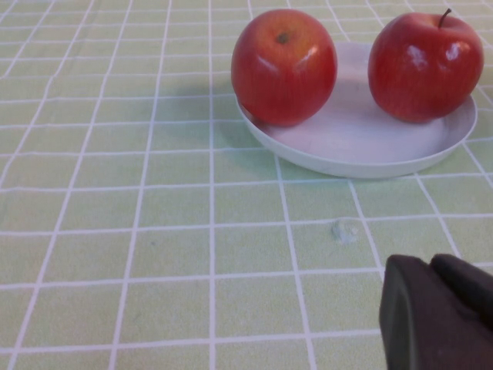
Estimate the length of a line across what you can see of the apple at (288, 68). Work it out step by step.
True size: about 7.6 cm
Endpoints: (232, 60), (336, 75)
Size in pixels = sqrt((336 - 232)^2 + (75 - 60)^2) = 105 px
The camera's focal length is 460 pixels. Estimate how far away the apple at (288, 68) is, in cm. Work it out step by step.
Depth = focal length * true size / size in pixels = 460 * 7.6 / 105 = 33.3 cm
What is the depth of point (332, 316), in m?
0.244
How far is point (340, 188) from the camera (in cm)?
31.9
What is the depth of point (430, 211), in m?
0.301
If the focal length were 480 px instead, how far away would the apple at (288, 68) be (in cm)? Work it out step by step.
Depth = focal length * true size / size in pixels = 480 * 7.6 / 105 = 34.7 cm
